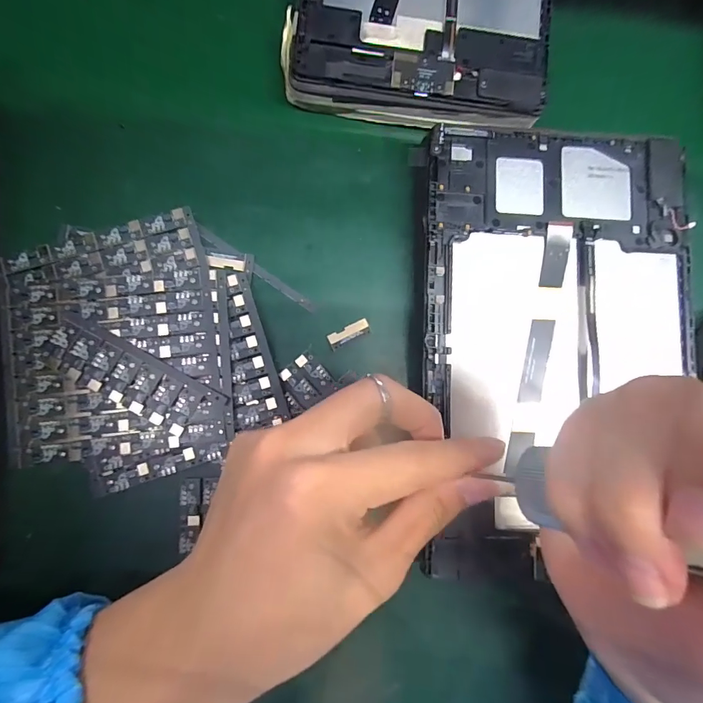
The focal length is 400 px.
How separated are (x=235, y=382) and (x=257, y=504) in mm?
91

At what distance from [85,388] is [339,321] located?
141 mm

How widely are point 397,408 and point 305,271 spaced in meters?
0.111

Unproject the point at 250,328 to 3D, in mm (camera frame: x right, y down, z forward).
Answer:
(-58, -13, 230)

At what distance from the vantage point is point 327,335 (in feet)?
0.777

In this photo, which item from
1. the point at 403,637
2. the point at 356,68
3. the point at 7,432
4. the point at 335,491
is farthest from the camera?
the point at 403,637

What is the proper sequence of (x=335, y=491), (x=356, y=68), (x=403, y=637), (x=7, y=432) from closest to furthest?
1. (x=335, y=491)
2. (x=7, y=432)
3. (x=356, y=68)
4. (x=403, y=637)

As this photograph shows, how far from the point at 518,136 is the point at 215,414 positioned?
0.760 feet

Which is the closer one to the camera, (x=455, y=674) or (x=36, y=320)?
(x=36, y=320)

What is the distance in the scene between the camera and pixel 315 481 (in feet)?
0.451

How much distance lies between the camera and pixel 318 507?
0.136 metres

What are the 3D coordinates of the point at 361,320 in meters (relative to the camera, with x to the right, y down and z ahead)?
(0.006, -0.018, 0.239)

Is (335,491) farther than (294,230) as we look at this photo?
No

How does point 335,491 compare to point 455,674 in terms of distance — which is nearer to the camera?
point 335,491

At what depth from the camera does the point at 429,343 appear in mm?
217

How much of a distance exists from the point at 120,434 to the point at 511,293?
226mm

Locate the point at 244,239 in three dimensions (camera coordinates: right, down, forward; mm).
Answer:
(-64, -66, 238)

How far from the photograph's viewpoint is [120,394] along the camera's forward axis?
213mm

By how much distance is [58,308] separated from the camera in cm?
21.7

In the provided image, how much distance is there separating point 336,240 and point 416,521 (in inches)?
6.38

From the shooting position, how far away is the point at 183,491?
0.221 metres

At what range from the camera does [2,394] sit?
21.3 centimetres

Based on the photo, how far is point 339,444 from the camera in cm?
16.0
